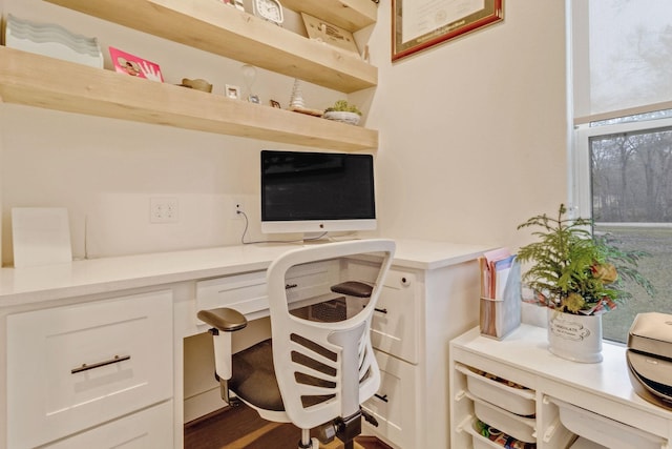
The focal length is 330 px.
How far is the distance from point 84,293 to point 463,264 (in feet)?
4.55

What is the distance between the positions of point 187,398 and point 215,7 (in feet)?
6.05

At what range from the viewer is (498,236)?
5.45 ft

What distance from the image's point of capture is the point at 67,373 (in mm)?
871

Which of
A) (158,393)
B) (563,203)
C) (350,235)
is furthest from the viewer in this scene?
(350,235)

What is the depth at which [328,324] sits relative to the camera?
3.16 feet

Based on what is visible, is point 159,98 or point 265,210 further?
point 265,210

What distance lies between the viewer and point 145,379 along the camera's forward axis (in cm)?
100

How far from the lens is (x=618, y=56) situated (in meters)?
1.35

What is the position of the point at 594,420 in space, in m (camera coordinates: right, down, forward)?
(0.80, 0.60, 1.02)

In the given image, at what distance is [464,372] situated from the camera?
1.33 meters

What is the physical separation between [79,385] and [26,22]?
4.05ft

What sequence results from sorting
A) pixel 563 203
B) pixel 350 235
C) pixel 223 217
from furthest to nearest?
pixel 350 235, pixel 223 217, pixel 563 203

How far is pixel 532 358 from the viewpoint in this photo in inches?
47.1

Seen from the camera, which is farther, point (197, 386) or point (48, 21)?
point (197, 386)

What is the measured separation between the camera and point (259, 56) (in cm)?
179

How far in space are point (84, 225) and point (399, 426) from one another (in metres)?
1.55

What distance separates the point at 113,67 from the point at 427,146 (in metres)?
1.59

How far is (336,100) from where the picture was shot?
2.34 m

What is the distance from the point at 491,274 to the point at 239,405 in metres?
1.05

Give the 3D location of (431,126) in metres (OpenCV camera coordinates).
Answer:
(0.56, -0.57, 1.93)

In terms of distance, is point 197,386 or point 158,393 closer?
point 158,393

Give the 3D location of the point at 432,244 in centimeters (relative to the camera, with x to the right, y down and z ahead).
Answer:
(52, 11, 177)
